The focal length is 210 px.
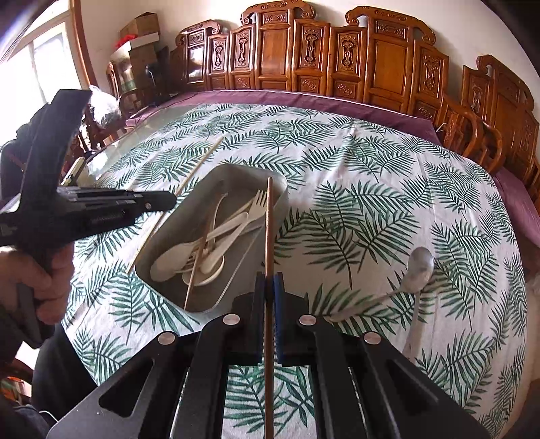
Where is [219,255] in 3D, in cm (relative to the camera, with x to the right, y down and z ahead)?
(-5.8, 3.3, 24.0)

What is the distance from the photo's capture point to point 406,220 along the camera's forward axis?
0.276 m

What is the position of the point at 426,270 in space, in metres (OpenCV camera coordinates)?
(0.206, 0.056, 0.211)

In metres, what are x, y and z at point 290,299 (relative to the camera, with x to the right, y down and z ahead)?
(0.011, 0.035, 0.096)

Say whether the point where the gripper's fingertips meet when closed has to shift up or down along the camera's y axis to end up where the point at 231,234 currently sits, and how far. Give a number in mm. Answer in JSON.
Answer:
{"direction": "up", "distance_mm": 29}

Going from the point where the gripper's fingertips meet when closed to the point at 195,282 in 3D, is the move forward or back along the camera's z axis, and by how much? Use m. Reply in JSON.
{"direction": "forward", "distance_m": 0.083}

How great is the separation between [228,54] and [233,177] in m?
1.417

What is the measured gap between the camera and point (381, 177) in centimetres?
34.3

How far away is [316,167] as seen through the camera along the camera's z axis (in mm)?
369

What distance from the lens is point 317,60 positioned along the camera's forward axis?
0.899 meters

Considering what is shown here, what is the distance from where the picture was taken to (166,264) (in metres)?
0.224

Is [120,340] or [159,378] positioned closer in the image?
[159,378]

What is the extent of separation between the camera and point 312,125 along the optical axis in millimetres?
486

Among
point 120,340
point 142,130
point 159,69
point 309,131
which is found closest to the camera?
point 120,340

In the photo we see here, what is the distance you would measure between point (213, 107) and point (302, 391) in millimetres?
834

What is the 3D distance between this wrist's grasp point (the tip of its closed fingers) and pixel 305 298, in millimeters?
111

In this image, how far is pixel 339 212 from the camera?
0.977ft

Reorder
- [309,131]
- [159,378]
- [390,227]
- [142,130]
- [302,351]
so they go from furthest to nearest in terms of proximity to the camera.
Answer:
[142,130], [309,131], [390,227], [302,351], [159,378]

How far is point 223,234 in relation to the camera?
270mm

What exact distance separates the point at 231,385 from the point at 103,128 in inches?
76.88

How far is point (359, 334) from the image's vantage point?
0.189 meters

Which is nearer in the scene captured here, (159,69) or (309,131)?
(309,131)

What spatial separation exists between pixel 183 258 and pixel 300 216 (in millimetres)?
171

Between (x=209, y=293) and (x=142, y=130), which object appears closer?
(x=209, y=293)

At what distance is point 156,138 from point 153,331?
0.580 meters

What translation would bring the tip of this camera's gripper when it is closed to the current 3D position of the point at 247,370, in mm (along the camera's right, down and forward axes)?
(-23, 110, 48)

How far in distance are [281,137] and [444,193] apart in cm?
38.7
